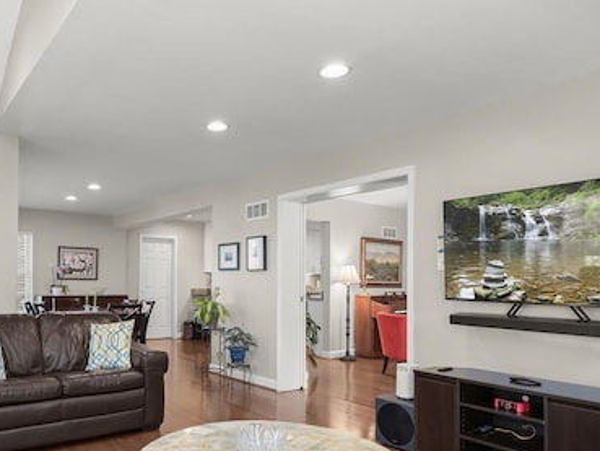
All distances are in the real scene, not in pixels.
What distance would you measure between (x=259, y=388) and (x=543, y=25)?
4.02 meters

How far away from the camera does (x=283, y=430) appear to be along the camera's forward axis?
223 centimetres

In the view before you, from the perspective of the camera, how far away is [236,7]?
2227mm

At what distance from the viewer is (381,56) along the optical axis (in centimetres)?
286

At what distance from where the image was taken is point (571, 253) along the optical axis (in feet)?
10.5

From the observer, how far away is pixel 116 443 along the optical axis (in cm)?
322

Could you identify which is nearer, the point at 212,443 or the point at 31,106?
the point at 212,443

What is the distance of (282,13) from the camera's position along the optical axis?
233cm

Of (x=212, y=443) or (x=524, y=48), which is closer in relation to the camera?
(x=212, y=443)

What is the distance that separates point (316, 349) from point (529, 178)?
462 centimetres

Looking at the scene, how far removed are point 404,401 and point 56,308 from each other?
6101 millimetres

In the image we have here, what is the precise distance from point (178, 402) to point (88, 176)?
9.43ft

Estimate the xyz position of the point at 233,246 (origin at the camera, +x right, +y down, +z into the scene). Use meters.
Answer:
(-0.81, 0.26, 5.81)

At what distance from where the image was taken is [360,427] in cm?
390

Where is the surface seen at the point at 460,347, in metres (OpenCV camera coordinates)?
(1.11, 0.88, 3.69)

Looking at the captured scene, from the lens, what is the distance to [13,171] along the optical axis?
4.02m

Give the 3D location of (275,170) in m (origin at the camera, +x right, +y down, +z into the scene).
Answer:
(-0.29, -0.58, 5.33)

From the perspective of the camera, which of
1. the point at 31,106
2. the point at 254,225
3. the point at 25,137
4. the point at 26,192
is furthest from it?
the point at 26,192

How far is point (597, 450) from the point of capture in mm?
2588

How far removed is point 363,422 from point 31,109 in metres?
3.51

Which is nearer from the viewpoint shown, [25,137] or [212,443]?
[212,443]

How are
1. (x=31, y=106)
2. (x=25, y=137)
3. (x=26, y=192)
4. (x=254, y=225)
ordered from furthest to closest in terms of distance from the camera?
1. (x=26, y=192)
2. (x=254, y=225)
3. (x=25, y=137)
4. (x=31, y=106)

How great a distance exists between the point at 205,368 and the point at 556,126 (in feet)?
15.1
